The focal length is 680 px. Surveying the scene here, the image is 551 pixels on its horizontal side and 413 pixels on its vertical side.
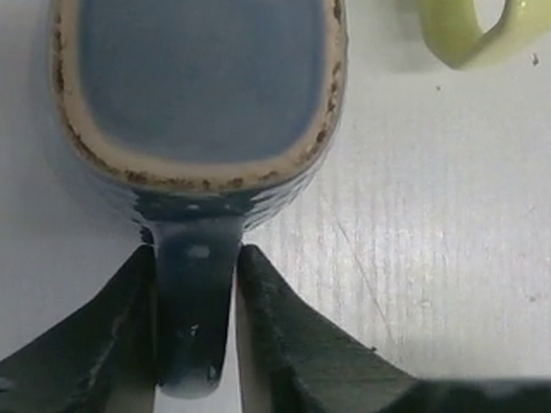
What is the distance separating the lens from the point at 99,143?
0.095 m

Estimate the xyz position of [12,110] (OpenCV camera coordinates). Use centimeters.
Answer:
(-7.0, -2.5, 17.3)

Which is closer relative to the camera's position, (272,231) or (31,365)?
(31,365)

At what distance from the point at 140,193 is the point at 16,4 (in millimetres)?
102

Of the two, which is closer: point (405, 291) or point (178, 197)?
point (178, 197)

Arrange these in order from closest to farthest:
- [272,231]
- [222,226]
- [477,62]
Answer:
[222,226]
[477,62]
[272,231]

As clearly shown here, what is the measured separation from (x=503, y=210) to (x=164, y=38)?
0.429 feet

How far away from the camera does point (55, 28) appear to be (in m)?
0.094

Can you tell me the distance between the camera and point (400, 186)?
0.191 metres

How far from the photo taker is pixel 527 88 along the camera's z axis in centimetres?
19.8

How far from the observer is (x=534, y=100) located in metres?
0.198

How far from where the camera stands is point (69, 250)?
17.6 cm

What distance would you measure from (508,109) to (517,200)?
0.026 metres

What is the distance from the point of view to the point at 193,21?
9.6 centimetres

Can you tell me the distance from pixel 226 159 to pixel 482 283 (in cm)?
12.1

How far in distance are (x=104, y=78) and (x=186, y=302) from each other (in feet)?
0.144

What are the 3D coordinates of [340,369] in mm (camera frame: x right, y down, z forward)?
(7, 19, 82)

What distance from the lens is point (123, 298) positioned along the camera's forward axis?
0.107 m

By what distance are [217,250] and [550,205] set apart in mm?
121

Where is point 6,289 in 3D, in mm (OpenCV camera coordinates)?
(-71, 22, 173)

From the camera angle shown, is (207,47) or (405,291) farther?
(405,291)

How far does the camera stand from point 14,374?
0.076m

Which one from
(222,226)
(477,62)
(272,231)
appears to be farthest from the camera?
(272,231)
